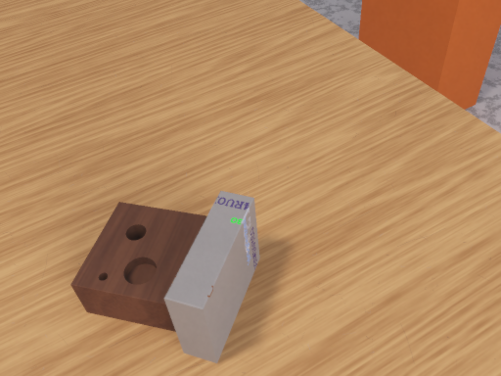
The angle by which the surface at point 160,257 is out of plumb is 90°.
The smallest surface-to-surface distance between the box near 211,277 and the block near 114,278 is 0.4 inches.
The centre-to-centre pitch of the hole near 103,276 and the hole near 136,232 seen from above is 1.6 inches.
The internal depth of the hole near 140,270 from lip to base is 0.3 inches.
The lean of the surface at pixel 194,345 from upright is 0°.
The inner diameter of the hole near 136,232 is 0.6 inches.
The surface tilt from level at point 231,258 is 88°.
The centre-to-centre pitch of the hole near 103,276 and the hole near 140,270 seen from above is 1.0 inches.
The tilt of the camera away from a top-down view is 44°.
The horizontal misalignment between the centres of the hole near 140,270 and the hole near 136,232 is 1.4 inches.
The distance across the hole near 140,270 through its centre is 0.9 inches.
